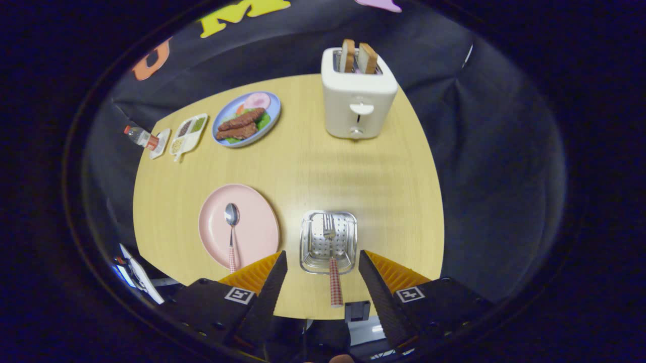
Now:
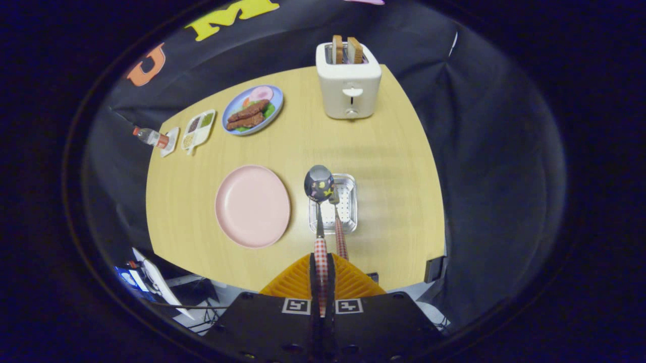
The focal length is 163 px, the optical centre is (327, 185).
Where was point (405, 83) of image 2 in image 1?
[412, 99]
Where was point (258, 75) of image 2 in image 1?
[256, 79]
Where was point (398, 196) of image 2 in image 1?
[399, 228]
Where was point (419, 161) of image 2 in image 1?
[424, 189]
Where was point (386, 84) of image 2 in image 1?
[395, 100]
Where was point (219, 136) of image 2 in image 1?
[208, 145]
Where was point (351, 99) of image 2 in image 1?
[358, 116]
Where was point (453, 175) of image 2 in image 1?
[453, 198]
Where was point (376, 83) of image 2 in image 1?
[389, 100]
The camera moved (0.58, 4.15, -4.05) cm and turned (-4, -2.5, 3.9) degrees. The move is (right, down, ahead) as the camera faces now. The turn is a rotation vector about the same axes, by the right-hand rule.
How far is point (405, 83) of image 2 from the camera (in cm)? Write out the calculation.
Match in image 1: (412, 99)
Lens distortion: too large to triangulate
Depth by eye: about 59.0 cm
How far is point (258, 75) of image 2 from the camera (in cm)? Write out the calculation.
Match in image 1: (256, 79)
Lens distortion: too large to triangulate
Depth by eye: about 48.8 cm
